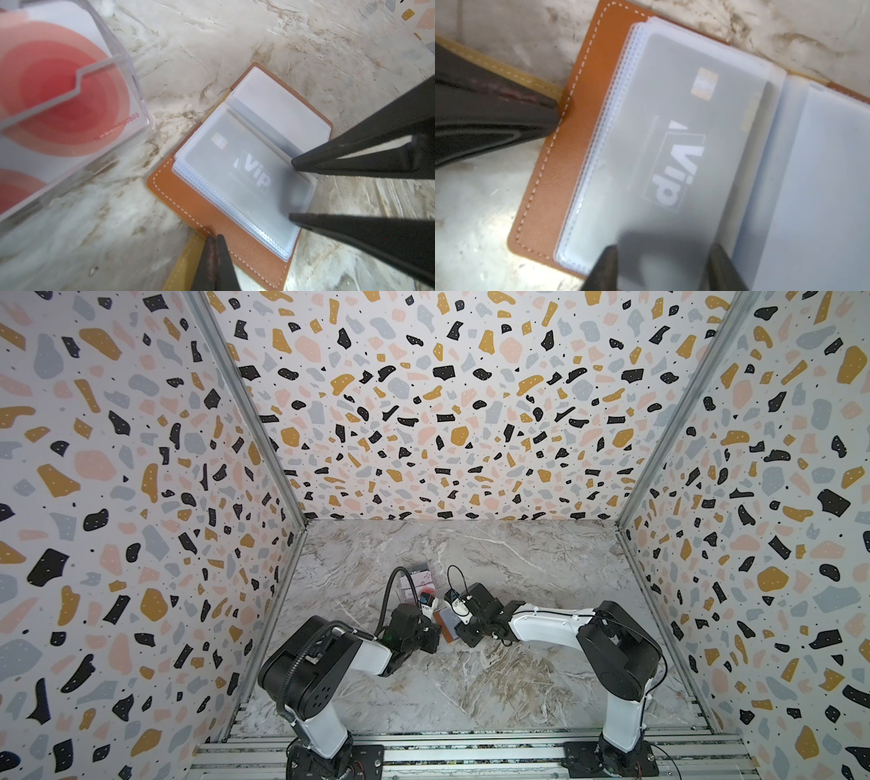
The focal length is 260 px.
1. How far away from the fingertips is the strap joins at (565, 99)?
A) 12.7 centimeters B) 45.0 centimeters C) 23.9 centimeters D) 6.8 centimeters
D
